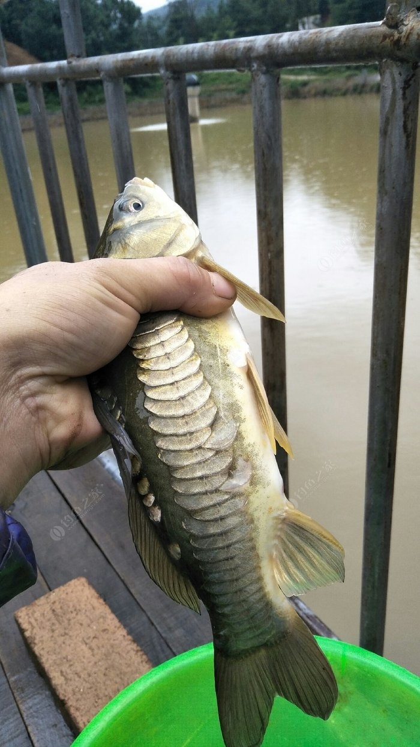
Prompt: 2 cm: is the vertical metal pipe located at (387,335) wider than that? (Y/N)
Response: Y.

